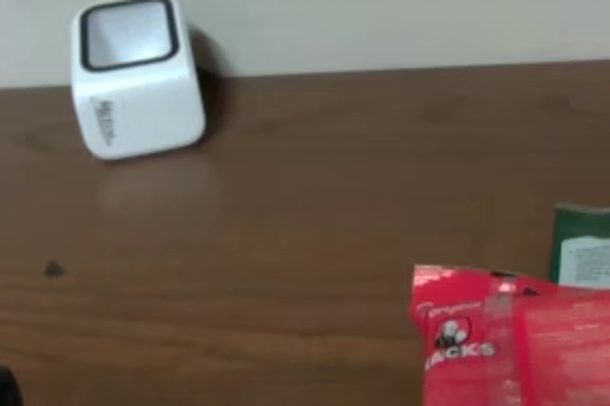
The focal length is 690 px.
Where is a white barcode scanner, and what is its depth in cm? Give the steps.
Location: (137, 86)
Edge pixels: (73, 88), (194, 66)
Size in the image = √((194 - 73)² + (88 - 66)²) = 123 px
Actual size ≈ 8.5 cm
Distance = focal length · actual size / size in the image = 690 · 8.5 / 123 = 47.7 cm
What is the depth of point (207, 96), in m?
0.599
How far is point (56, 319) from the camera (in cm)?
36.9
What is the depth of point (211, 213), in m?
0.446
